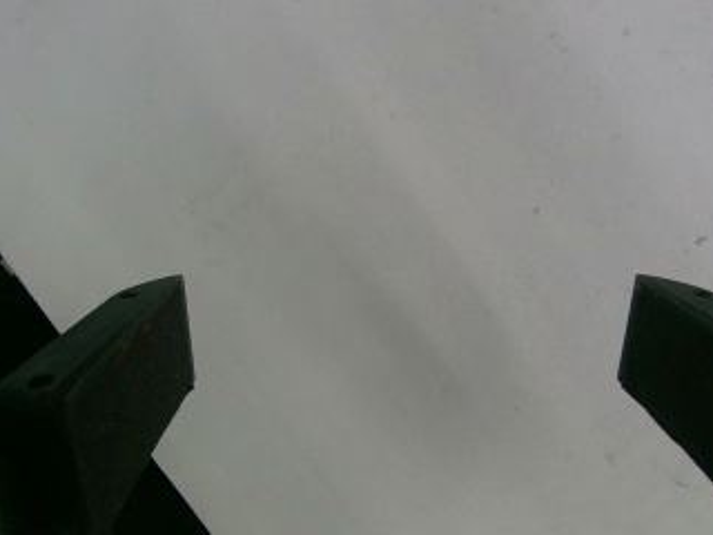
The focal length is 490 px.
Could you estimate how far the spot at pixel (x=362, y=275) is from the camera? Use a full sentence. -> The z-distance from the camera to the spot at pixel (x=362, y=275) is 6.7 inches.
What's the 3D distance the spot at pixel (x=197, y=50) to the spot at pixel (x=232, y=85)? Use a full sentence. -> The spot at pixel (x=232, y=85) lies at a distance from the spot at pixel (x=197, y=50) of about 0.7 inches.
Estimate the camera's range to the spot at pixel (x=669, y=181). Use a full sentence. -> The camera sees the spot at pixel (x=669, y=181) at a depth of 6.4 inches.
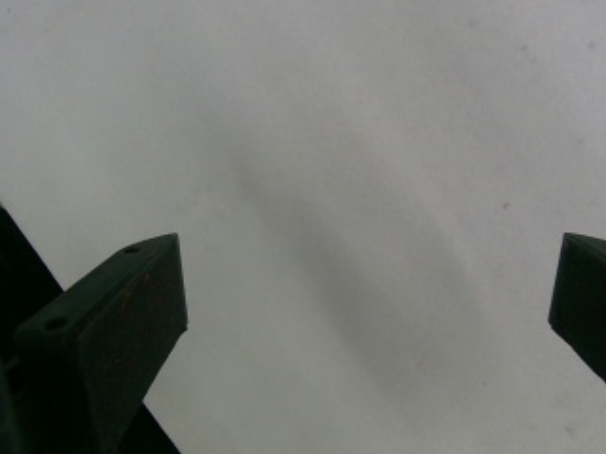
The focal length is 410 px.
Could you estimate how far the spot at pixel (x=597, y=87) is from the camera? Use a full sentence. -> The z-distance from the camera to the spot at pixel (x=597, y=87) is 5.6 inches.
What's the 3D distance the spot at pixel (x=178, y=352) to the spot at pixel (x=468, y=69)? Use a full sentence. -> The spot at pixel (x=468, y=69) lies at a distance from the spot at pixel (x=178, y=352) of about 6.2 inches.
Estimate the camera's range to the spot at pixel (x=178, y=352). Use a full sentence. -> The camera sees the spot at pixel (x=178, y=352) at a depth of 6.8 inches.
